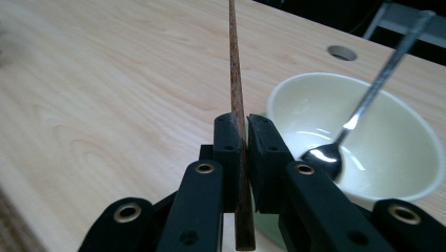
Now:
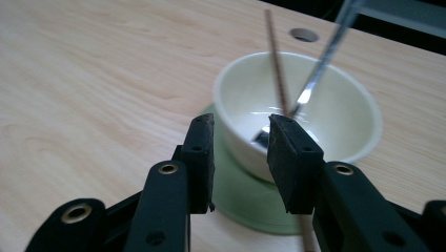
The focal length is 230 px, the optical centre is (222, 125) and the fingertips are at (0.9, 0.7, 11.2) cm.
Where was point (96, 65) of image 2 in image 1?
[137, 72]
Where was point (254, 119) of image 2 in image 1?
[299, 139]
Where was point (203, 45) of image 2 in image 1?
[240, 58]
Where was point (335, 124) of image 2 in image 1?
[385, 154]
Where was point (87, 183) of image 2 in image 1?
[130, 190]
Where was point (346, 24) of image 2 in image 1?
[404, 50]
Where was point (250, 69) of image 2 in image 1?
[298, 90]
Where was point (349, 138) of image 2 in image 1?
[404, 171]
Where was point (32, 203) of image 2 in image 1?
[78, 206]
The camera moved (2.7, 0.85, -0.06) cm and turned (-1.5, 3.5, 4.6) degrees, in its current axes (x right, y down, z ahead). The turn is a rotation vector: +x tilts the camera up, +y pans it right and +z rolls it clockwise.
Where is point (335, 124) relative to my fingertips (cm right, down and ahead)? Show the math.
Match in image 1: (385, 154)
Lens distortion: small
Without the rotation = (385, 154) rotated by (1.5, -3.5, -4.6) degrees = (366, 135)
Shift in x = 366 − 335 = 31 px
Pixels from centre = 366 − 222 = 144 px
Depth = (focal length × move right − pixels from centre × move ahead) / shift = (230 × 2.7 − 144 × (-0.06)) / 31 = (621 − (-8.64)) / 31 = 629.64 / 31 = 20.3 cm
Right of the camera = (x − centre x) × depth / focal length = (335 − 222) × 20.3 / 230 = 10.0 cm
Down from the camera = (y − centre y) × depth / focal length = (124 − 125) × 20.3 / 230 = -0.1 cm
Offset = (right, down, depth) − fingertips = (10.0, -0.1, 20.3) − (0.9, 0.7, 11.2) = (9.1, -0.8, 9.1) cm
Between the fingers? no
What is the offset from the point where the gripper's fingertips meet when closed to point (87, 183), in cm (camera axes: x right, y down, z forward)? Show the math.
Match in image 1: (130, 190)
Lens distortion: small
Without the rotation = (130, 190) rotated by (1.5, -3.5, -4.6) degrees = (120, 193)
Shift in x = 120 − 87 = 33 px
Pixels from centre = 120 − 222 = -102 px
Depth = (focal length × move right − pixels from centre × move ahead) / shift = (230 × 2.7 − (-102) × (-0.06)) / 33 = (621 − 6.12) / 33 = 614.88 / 33 = 18.6 cm
Right of the camera = (x − centre x) × depth / focal length = (87 − 222) × 18.6 / 230 = -10.9 cm
Down from the camera = (y − centre y) × depth / focal length = (183 − 125) × 18.6 / 230 = 4.7 cm
Offset = (right, down, depth) − fingertips = (-10.9, 4.7, 18.6) − (0.9, 0.7, 11.2) = (-11.8, 4.0, 7.4) cm
Between the fingers? no
